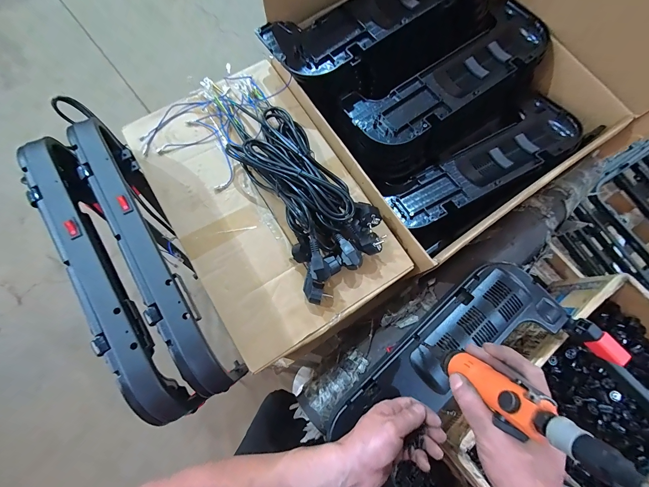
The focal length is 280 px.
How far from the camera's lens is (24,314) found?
1343mm

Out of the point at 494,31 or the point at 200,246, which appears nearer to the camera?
the point at 200,246

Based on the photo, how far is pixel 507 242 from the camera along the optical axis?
0.589 metres

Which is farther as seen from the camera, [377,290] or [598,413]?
[598,413]

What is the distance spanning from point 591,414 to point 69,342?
2057mm

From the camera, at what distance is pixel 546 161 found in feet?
1.924

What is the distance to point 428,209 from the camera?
1.889 feet

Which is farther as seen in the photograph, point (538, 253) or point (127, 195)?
point (538, 253)

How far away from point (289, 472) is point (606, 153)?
893mm

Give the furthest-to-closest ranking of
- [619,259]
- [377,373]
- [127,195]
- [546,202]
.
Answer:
[619,259]
[546,202]
[377,373]
[127,195]

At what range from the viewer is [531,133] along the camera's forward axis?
2.066ft

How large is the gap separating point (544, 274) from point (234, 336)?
85.6 cm

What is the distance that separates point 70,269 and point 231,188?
0.275 metres

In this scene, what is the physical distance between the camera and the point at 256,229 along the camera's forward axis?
1.742 ft

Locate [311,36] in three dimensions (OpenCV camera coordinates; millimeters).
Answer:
(-26, -403, 549)

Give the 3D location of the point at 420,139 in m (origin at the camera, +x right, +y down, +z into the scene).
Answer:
(0.191, -0.208, 0.563)

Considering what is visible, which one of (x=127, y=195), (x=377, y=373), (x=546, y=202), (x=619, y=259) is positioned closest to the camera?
(x=127, y=195)

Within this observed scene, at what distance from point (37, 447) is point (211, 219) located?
67.50 inches

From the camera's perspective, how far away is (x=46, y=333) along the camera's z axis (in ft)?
4.545

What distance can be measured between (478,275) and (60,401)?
6.428 feet

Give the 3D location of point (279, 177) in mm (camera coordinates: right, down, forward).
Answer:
(-81, -119, 502)

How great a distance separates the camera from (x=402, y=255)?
0.511 meters

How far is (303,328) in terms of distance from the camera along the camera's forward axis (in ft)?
1.570
